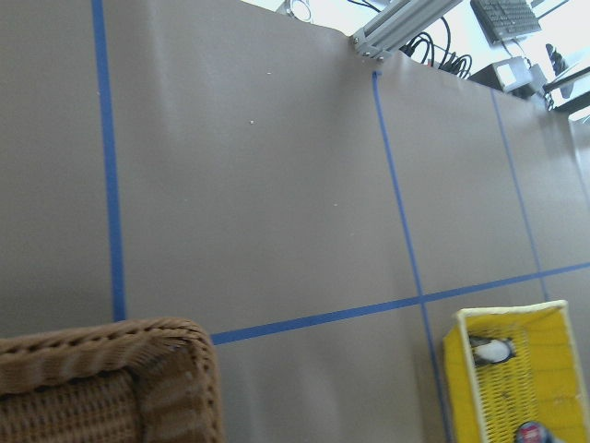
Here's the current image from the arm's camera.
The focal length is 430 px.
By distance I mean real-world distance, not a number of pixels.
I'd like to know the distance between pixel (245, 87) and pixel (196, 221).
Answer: 18.5 centimeters
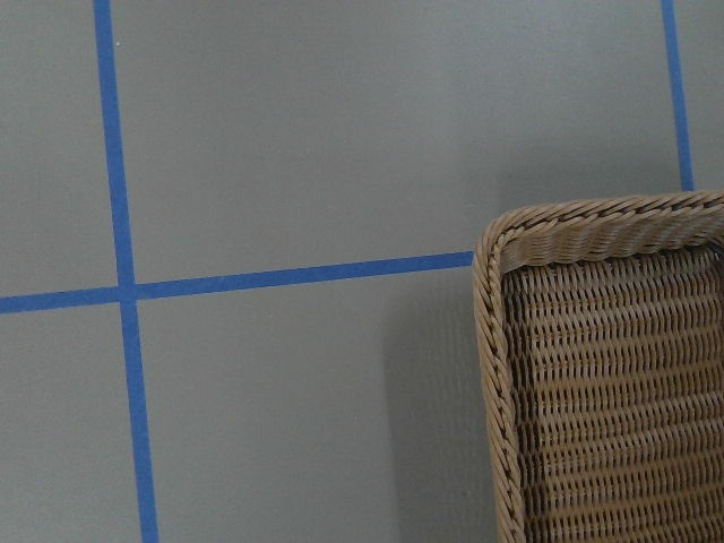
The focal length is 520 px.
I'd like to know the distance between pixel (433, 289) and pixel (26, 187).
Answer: 27.2 centimeters
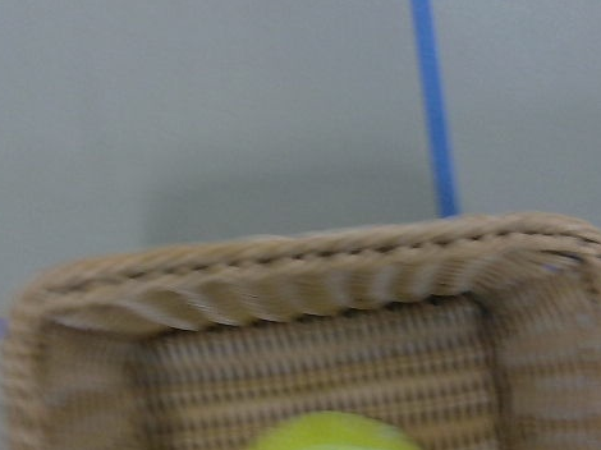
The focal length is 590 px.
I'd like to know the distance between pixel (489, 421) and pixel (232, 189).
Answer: 16.6 centimeters
